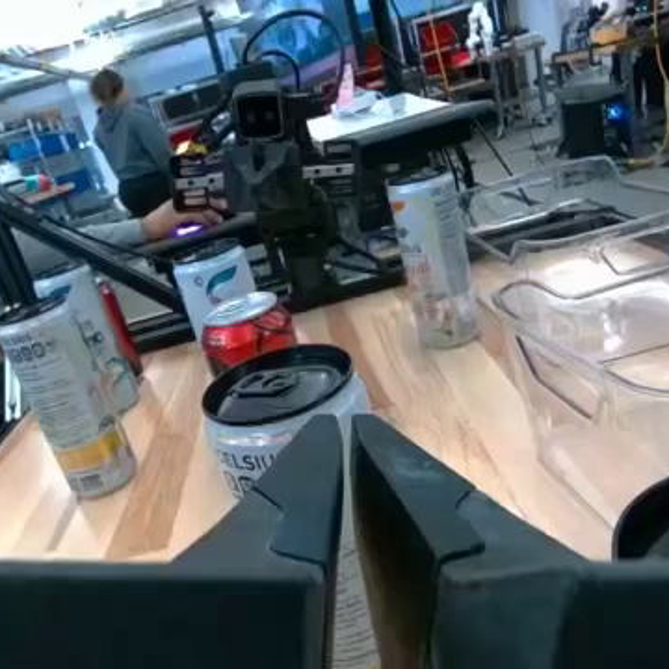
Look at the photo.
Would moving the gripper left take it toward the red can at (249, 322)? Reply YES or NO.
YES.
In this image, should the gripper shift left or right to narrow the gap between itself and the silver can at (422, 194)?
Right.
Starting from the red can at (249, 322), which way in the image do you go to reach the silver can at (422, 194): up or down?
Up.
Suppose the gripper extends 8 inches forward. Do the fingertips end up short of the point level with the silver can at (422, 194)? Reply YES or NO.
YES.
